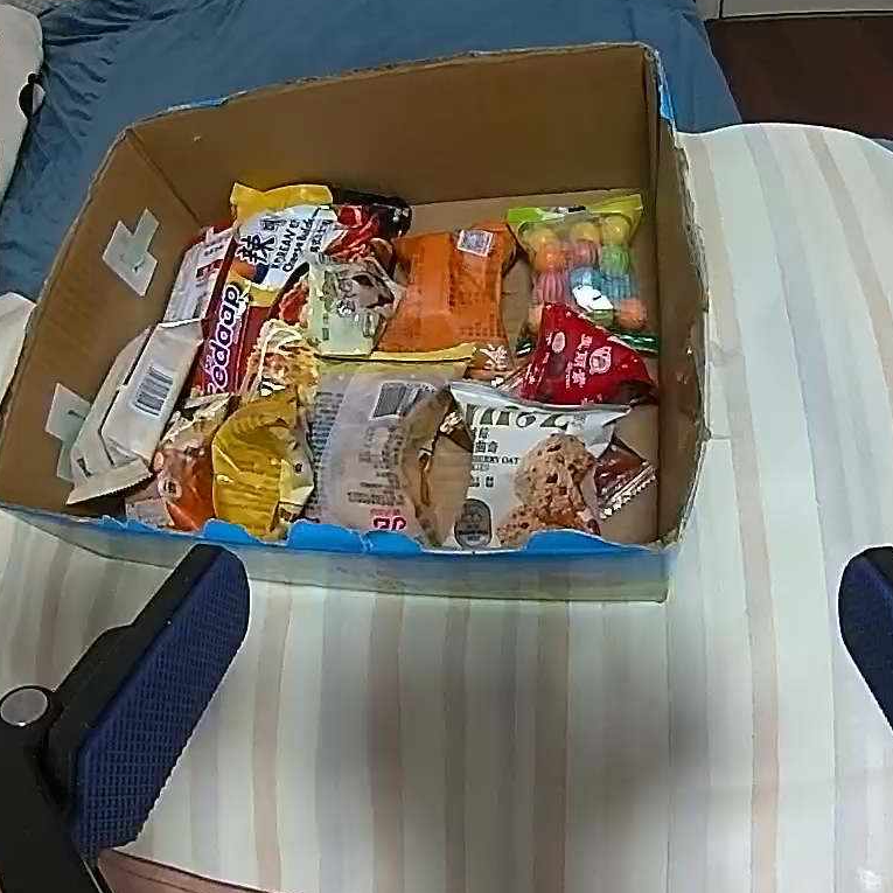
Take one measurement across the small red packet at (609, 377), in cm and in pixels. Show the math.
True size ~ 6.1 cm
Edges: (534, 348), (653, 394)
Apparent size = sqrt((653 - 534)**2 + (394 - 348)**2) = 128 px
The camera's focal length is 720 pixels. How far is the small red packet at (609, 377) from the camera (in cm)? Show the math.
Distance from the camera = focal length * true size / apparent size = 720 * 6.1 / 128 = 34.3 cm
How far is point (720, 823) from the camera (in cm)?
25.6
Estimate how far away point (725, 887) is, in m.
0.242
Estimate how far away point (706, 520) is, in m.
0.325
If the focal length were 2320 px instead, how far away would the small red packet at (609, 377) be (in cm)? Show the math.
Distance from the camera = focal length * true size / apparent size = 2320 * 6.1 / 128 = 110.6 cm
